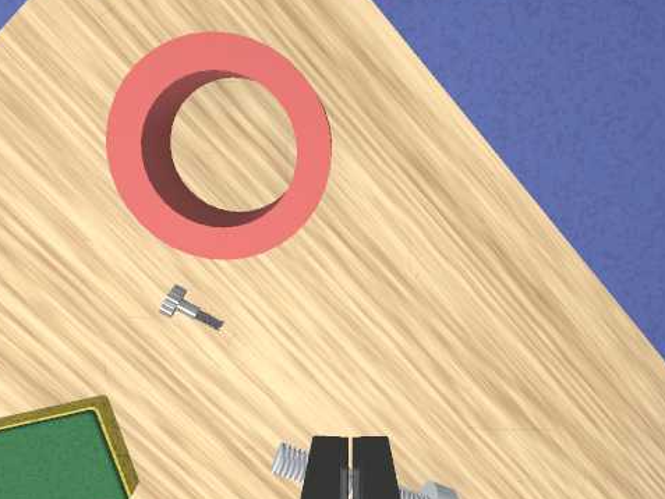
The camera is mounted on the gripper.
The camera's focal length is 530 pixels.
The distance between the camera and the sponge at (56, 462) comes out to 13 inches.
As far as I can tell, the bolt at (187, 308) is 12 inches from the camera.
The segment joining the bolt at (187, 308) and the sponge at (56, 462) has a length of 5 inches.
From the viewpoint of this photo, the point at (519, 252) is 13 inches away.
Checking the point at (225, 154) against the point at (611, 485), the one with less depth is the point at (225, 154).
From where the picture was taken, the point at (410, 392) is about 14 inches away.
